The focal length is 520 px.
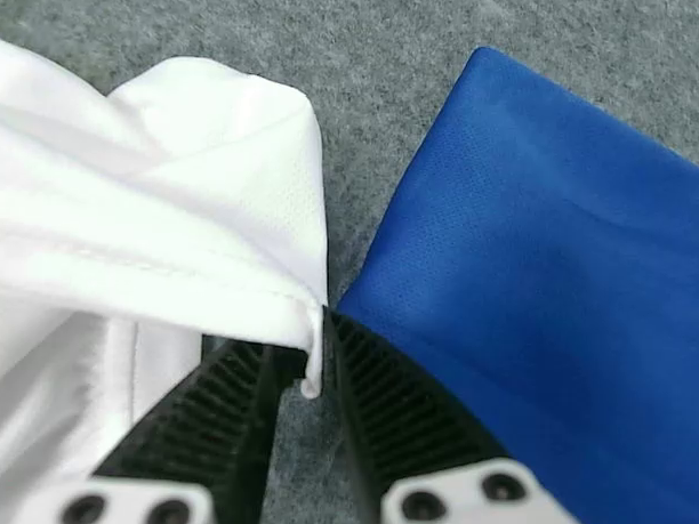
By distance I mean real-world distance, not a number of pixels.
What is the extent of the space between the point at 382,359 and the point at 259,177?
0.07 meters

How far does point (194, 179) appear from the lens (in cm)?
14.2

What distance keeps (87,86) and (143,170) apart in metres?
0.03

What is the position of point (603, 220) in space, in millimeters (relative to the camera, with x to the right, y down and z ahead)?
(80, -13, 165)

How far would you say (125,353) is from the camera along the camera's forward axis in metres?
0.13

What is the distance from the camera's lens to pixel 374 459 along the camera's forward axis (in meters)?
0.08

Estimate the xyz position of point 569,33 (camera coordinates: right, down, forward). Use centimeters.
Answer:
(9.2, -9.6, 21.8)

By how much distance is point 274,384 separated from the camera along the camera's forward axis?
108mm

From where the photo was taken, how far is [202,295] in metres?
0.13

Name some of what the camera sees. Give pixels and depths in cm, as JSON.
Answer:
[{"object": "folded blue shirt", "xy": [536, 284], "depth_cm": 15.5}]

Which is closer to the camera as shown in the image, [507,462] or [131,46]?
[507,462]

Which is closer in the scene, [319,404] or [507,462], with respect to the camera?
[507,462]

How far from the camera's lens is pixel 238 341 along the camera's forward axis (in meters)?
0.12

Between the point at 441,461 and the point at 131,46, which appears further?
the point at 131,46

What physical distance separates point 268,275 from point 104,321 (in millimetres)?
43

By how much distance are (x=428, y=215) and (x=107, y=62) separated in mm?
114

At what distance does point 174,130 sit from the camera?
5.87 inches

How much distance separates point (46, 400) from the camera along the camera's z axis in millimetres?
124
